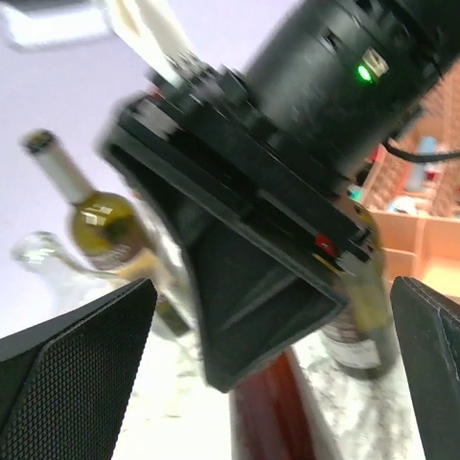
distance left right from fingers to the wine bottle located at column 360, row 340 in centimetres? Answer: right by 7.0 cm
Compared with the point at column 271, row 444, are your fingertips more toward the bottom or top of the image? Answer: top
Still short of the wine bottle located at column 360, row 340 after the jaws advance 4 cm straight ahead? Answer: yes
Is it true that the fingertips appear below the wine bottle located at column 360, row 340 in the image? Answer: no
